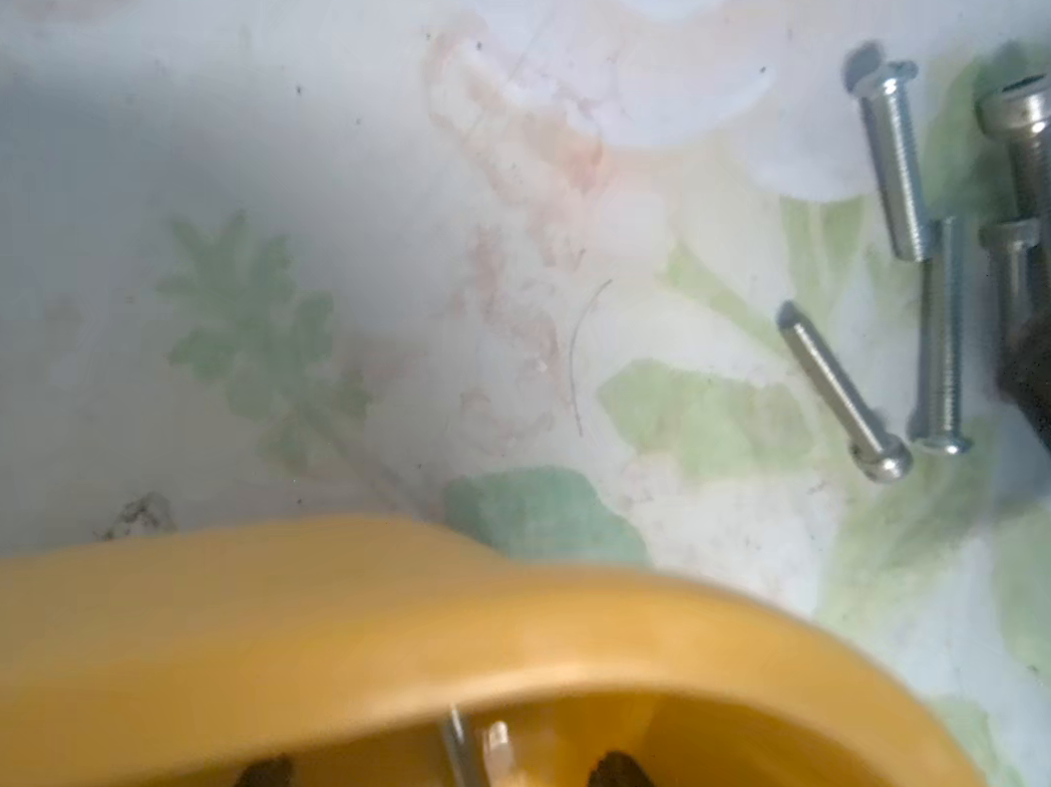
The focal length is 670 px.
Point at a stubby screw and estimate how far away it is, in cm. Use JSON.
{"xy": [941, 312], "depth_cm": 13.0}
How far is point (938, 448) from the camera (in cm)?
13.3
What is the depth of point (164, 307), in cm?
8.7
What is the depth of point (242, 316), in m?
0.090
